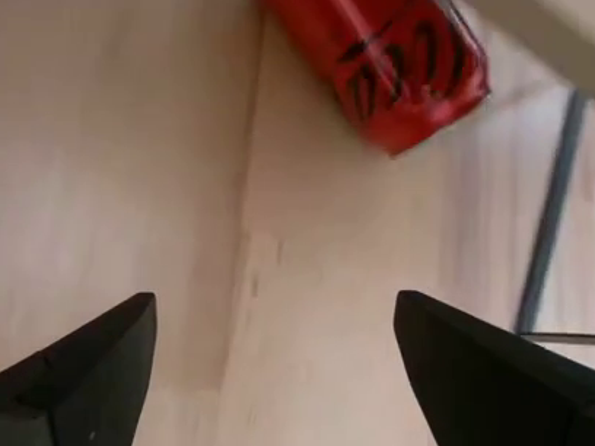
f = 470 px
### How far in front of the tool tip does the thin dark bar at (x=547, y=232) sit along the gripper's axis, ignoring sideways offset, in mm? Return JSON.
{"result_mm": 166}

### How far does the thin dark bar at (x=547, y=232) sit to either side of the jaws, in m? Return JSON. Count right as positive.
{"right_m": 0.175}

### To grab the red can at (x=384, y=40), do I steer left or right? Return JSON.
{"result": "right"}

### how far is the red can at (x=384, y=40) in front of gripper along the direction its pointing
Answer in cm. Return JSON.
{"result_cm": 12.6}

